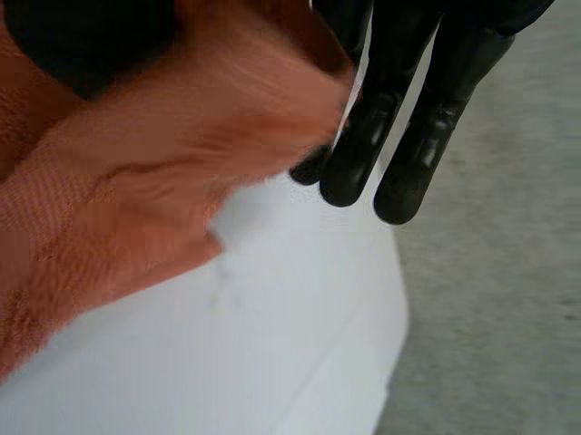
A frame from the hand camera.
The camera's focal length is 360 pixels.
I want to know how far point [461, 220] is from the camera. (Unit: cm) 50 cm
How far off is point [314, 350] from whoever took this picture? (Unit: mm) 287 mm
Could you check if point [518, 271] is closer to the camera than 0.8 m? yes
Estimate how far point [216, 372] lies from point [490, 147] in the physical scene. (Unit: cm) 44 cm
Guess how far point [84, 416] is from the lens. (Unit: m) 0.13 m
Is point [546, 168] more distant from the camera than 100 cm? no
